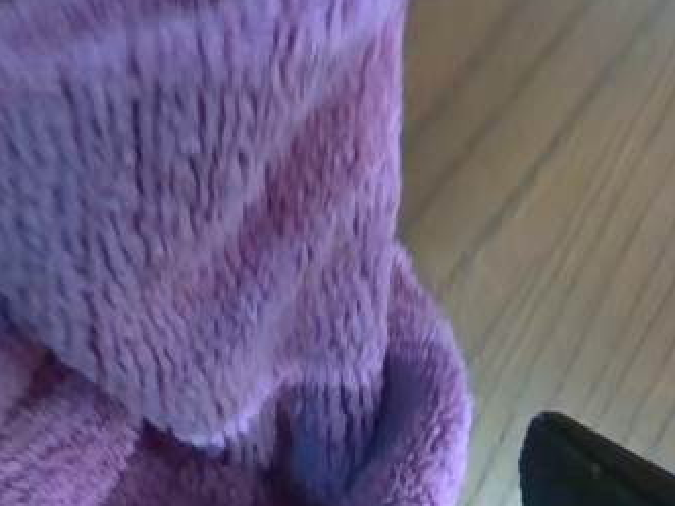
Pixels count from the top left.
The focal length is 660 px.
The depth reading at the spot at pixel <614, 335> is 0.171 m.
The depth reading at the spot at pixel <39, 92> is 0.080 m.
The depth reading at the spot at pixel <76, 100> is 0.081 m.
